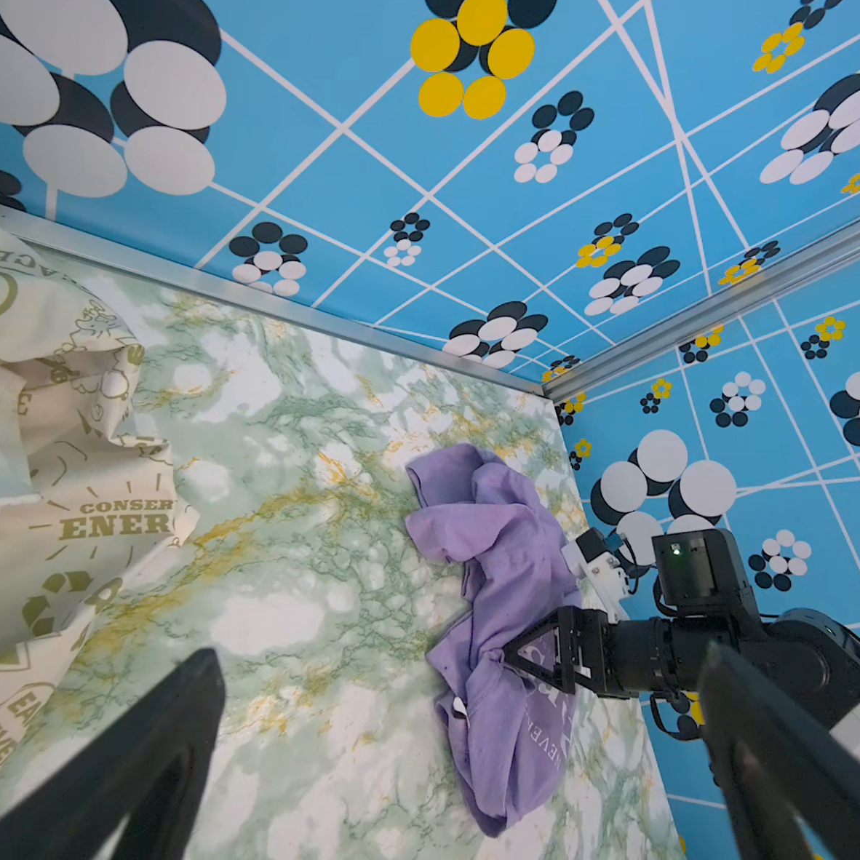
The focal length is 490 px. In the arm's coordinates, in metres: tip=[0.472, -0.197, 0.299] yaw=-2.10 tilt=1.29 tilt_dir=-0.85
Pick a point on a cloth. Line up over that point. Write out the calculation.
Cloth: pixel (484, 522)
Going straight down, the gripper lands at: (27, 766)
Error right in the picture ≈ 0.285 m
Error up in the picture ≈ 0.196 m
Picture right, in the arm's axes = (cos(yaw), sin(yaw)) = (cos(-2.10), sin(-2.10)) = (-0.505, -0.863)
Picture up, in the arm's axes = (-sin(yaw), cos(yaw)) = (0.863, -0.505)
Move = error right × picture right + error up × picture up = 0.285 × (-0.505, -0.863) + 0.196 × (0.863, -0.505) = (0.025, -0.345) m
New position = tip + move = (0.472, -0.197) + (0.025, -0.345) = (0.497, -0.542) m
Length of the move = √(0.025² + (-0.345)²) = 0.346 m
Lined up before moving (within 0.02 m)? 0.346 ≥ 0.02, so no
